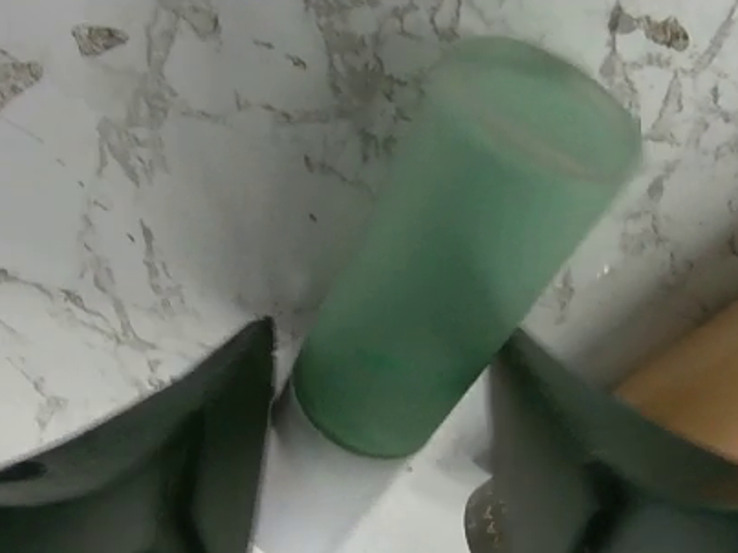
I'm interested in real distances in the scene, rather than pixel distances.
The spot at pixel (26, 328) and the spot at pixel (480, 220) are 12 cm apart.
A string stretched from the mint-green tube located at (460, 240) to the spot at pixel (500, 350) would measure 3 cm.
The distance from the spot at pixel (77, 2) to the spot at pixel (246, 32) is 3 cm.
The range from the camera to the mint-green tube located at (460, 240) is 11 cm.
